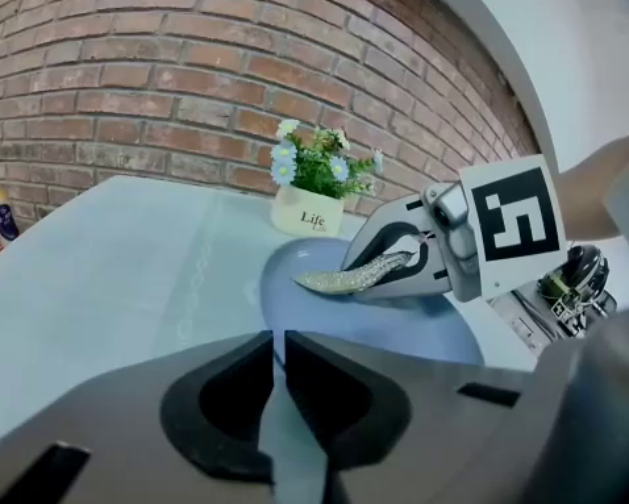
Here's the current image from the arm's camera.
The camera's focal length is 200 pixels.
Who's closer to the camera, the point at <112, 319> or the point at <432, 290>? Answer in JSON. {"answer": "point at <112, 319>"}
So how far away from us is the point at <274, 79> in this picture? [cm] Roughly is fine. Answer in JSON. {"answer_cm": 31}
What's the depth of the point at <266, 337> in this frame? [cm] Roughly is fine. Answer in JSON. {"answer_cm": 10}
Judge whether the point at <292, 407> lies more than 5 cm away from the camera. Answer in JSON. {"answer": true}
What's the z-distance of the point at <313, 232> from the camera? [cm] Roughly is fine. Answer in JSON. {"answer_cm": 32}
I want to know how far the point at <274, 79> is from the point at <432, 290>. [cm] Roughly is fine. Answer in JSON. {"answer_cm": 44}
